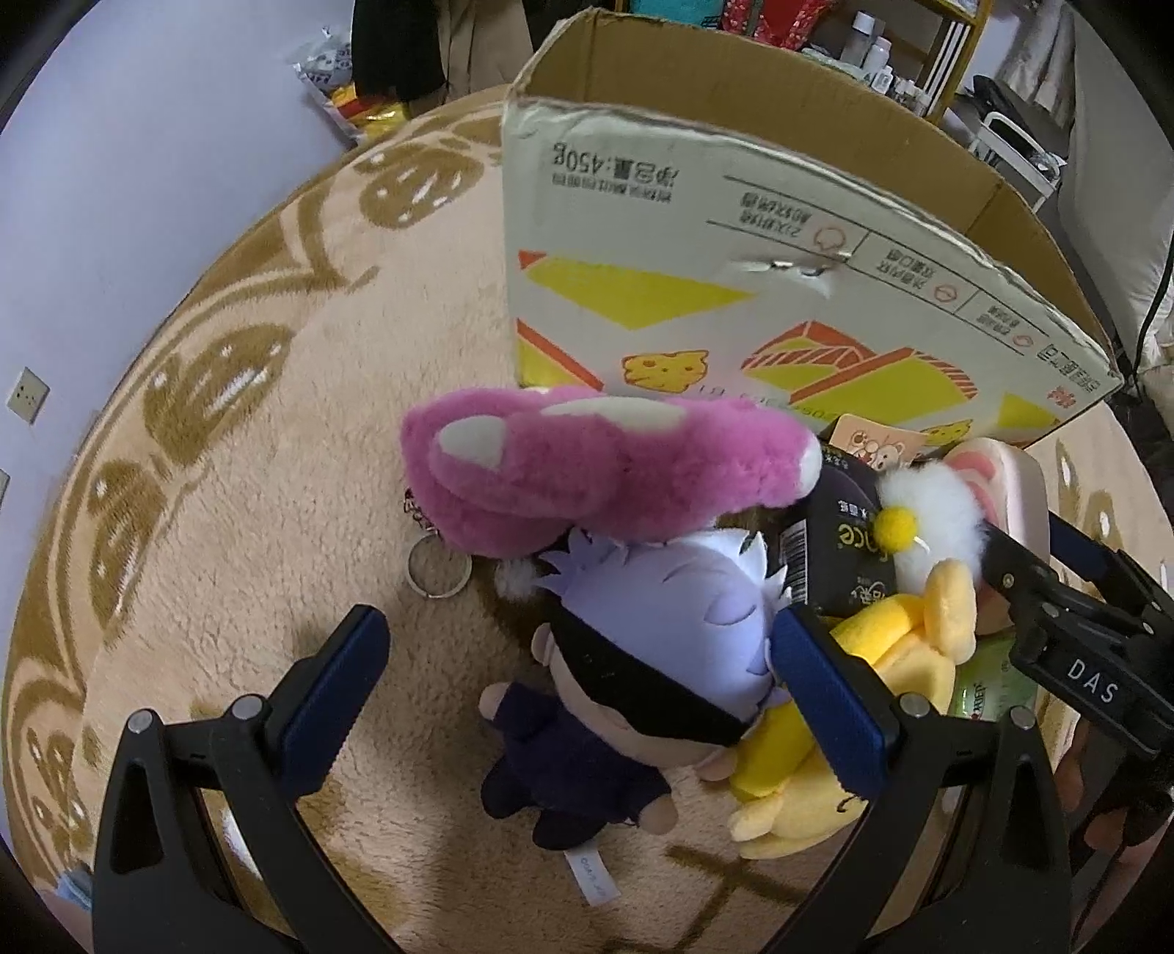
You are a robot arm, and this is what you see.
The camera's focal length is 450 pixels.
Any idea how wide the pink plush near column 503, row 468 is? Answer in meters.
0.037 meters
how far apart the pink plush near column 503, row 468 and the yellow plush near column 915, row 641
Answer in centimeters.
11.0 centimeters
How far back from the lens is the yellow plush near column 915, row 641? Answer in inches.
3.3 inches
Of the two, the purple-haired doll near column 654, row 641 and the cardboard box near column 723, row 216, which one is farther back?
The purple-haired doll
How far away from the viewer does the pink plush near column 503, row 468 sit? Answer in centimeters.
9.9 centimeters
